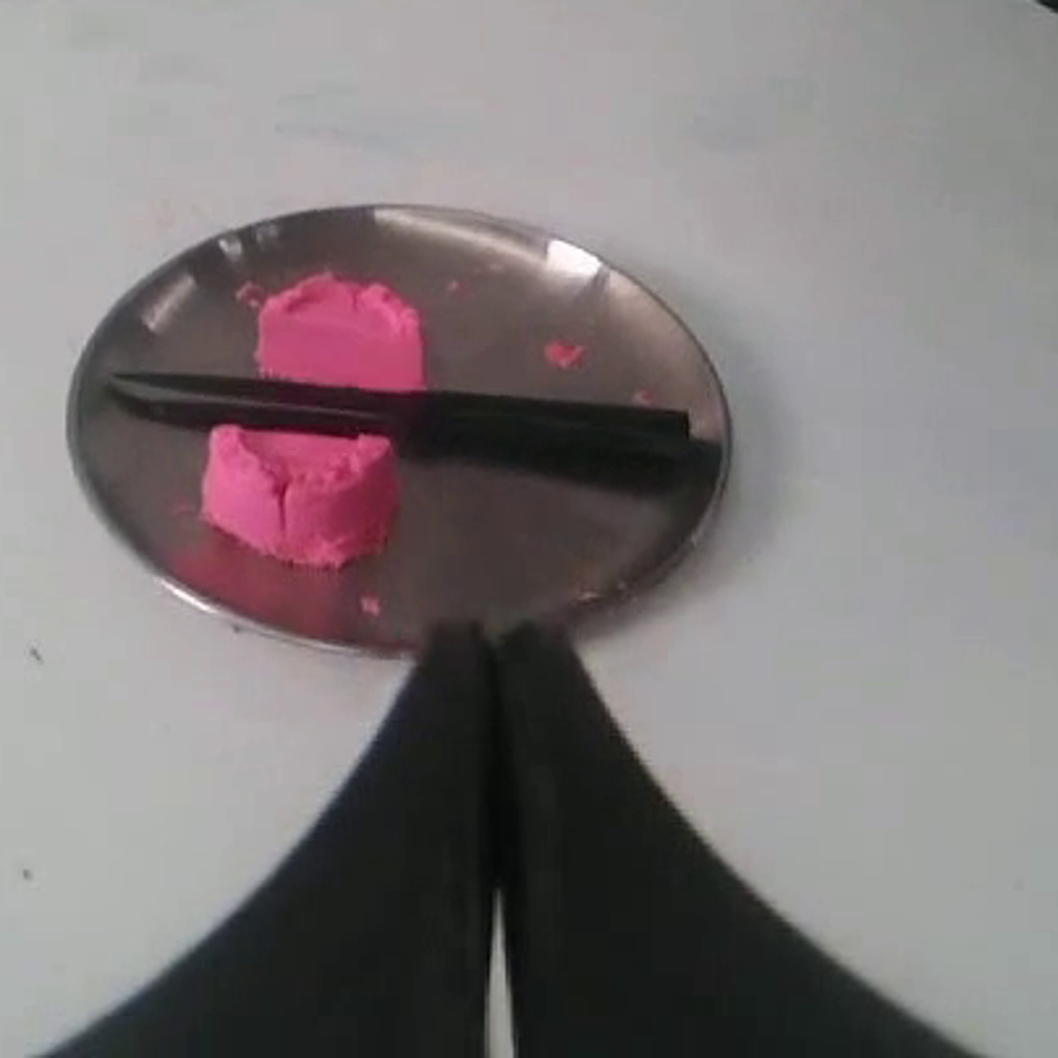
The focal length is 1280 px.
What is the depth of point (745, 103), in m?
0.773
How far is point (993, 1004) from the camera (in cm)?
36.5
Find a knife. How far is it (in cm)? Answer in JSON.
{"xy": [433, 415], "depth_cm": 51.0}
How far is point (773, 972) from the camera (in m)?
0.066
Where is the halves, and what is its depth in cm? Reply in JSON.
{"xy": [305, 496], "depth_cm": 44.7}
